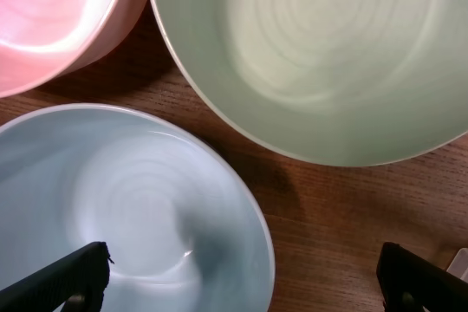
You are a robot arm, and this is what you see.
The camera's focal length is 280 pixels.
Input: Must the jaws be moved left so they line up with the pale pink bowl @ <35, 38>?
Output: yes
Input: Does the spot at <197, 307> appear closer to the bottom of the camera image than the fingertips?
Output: yes
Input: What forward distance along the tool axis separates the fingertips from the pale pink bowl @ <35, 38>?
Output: 0.066 m
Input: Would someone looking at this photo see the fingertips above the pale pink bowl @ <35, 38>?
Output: no
